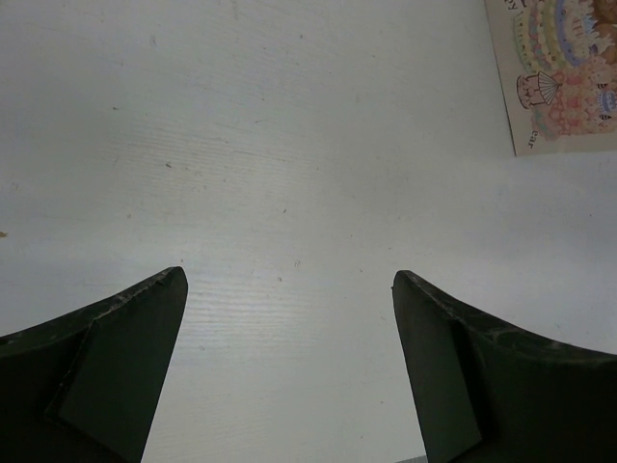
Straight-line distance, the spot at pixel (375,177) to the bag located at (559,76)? Around 8.1 inches
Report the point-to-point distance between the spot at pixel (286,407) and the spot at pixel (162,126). Around 9.7 inches
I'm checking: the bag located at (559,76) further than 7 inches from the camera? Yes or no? Yes
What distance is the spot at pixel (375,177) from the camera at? Around 13.6 inches
